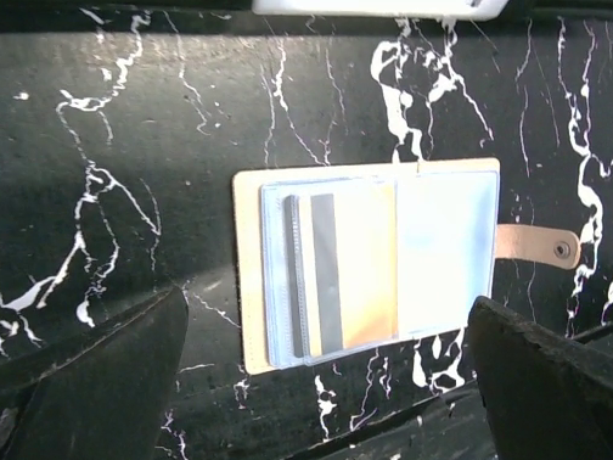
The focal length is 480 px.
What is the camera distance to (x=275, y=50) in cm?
22.3

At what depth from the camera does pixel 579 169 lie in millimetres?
309

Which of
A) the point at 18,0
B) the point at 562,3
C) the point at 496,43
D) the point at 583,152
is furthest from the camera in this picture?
the point at 583,152

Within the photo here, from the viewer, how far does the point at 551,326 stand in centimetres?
32.8

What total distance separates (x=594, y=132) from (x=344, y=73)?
0.186 metres

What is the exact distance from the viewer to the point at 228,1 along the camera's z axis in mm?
182

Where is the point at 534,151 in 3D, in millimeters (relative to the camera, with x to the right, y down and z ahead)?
(143, -49, 292)

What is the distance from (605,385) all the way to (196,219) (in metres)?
0.182

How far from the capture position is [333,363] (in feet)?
0.876

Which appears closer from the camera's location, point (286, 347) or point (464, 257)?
point (286, 347)

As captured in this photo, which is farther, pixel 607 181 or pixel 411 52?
pixel 607 181

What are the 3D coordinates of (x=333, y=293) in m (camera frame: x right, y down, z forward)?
(0.014, 0.033, 0.248)

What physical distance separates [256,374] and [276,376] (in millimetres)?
12

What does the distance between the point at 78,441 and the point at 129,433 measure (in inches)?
0.88

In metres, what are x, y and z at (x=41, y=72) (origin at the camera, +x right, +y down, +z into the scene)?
(-0.103, -0.061, 0.192)

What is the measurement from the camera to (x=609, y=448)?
0.225 feet

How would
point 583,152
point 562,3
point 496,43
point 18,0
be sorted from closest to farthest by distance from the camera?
point 18,0
point 562,3
point 496,43
point 583,152

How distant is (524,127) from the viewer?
28.5 cm

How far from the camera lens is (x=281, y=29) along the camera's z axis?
8.76 inches

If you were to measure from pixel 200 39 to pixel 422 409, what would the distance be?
0.820 ft

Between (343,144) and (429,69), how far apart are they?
6.4 cm

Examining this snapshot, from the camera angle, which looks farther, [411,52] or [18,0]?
[411,52]

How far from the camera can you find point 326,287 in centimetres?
24.6
